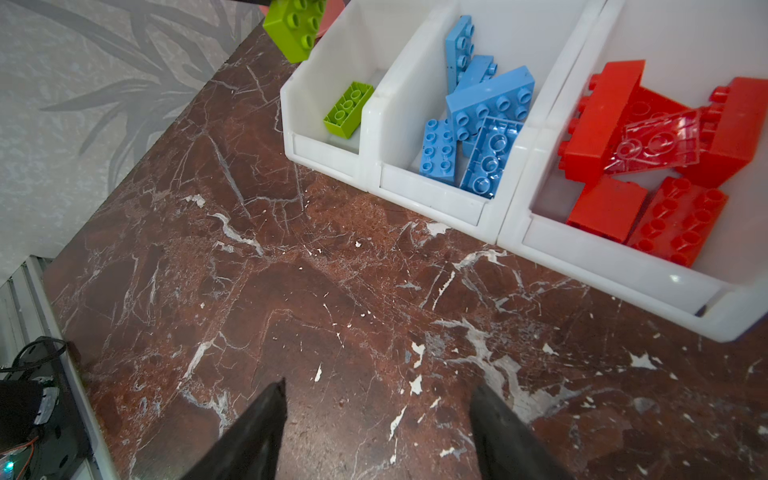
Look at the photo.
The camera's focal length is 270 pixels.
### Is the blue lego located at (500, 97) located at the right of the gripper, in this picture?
Yes

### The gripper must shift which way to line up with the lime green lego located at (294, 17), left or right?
Left

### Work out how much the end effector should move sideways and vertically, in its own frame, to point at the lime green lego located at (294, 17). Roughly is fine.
Left: 6cm, up: 14cm

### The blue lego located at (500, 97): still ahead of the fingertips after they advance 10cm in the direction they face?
Yes

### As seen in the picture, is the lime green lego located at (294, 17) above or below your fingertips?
Above

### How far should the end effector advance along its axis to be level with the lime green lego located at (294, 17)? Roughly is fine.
20cm

